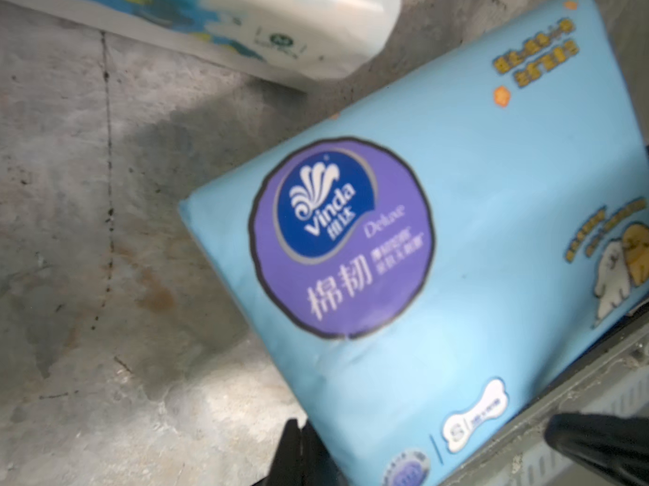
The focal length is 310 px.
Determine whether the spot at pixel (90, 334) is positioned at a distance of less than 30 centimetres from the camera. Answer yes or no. yes
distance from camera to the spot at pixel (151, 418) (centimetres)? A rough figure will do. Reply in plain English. From the lens, the spot at pixel (151, 418) is about 12 centimetres away.
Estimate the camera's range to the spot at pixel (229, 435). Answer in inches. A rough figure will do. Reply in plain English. The estimated depth of the spot at pixel (229, 435) from the camera is 5 inches.
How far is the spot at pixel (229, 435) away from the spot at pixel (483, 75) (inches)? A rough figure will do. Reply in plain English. The real-world distance between the spot at pixel (229, 435) and the spot at pixel (483, 75) is approximately 6 inches.
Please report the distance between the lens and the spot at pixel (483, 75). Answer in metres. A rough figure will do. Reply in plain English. From where the picture was taken, the spot at pixel (483, 75) is about 0.09 metres away.
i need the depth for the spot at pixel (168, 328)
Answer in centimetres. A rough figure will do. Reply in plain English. Along the camera's viewing axis, the spot at pixel (168, 328) is 12 centimetres out.
